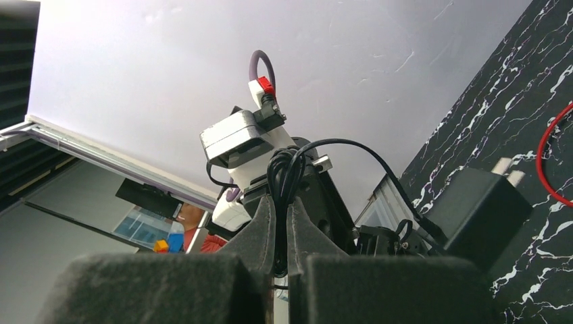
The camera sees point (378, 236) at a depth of 50.5 cm.
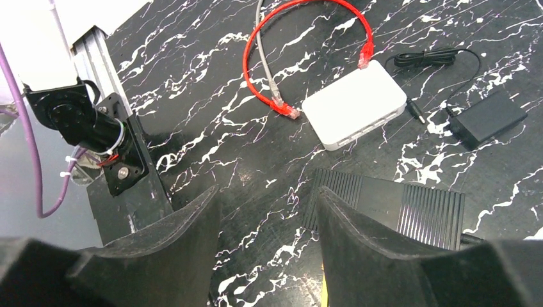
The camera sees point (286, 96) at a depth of 37.9 cm.
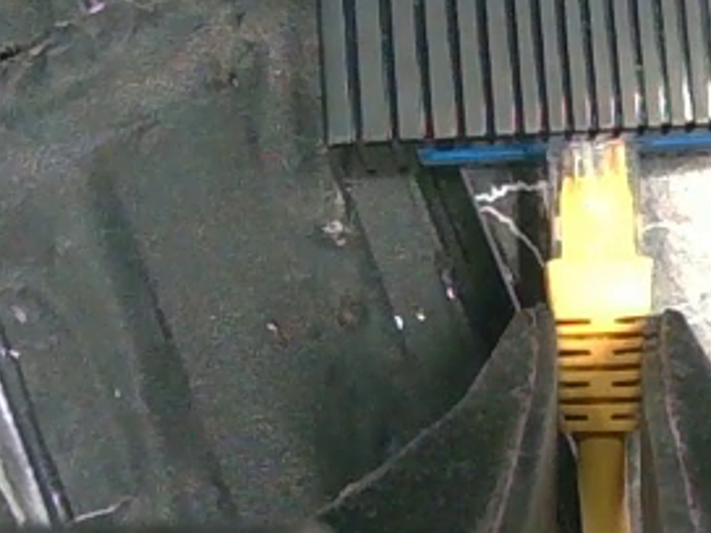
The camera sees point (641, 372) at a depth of 12.7 cm.
